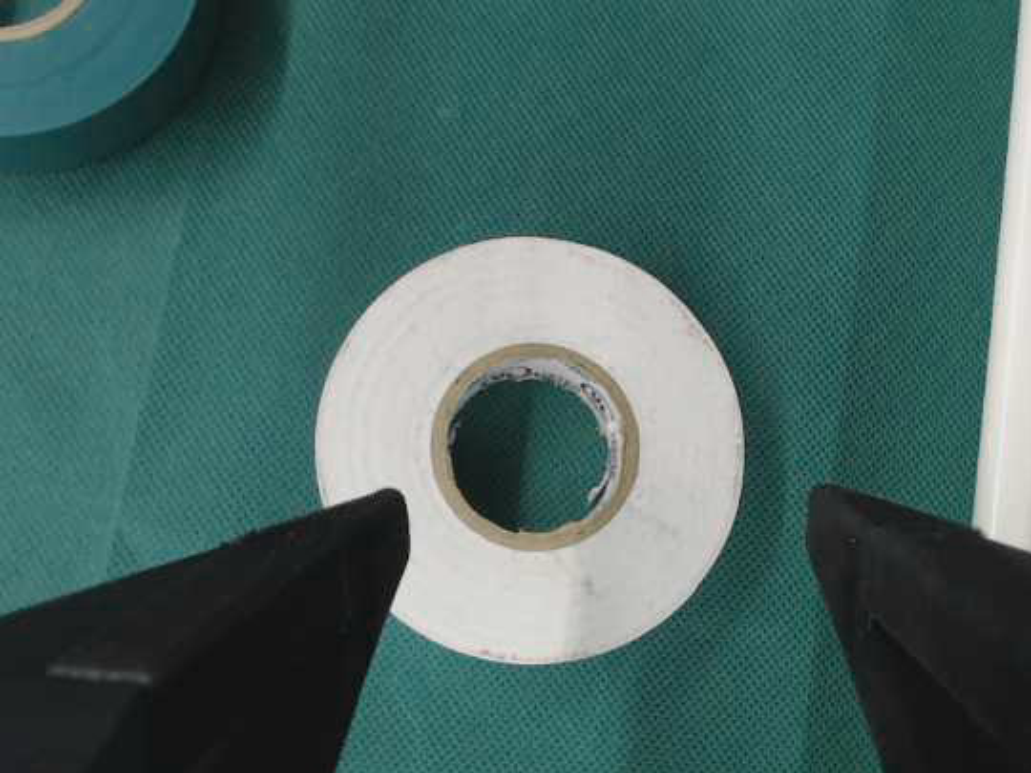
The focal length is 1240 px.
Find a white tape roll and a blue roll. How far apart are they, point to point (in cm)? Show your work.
White tape roll: pixel (562, 313), depth ≈ 21.9 cm
Blue roll: pixel (96, 71), depth ≈ 21.4 cm
Difference across the image ≈ 9.0 cm
Depth difference = 21.9 − 21.4 = 0.5 cm
Total distance = √(difference across the image² + depth difference²) = √(9.0² + 0.5²) = 9.0 cm
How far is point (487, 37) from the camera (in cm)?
24.4
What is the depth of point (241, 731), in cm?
12.5
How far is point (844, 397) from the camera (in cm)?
24.5
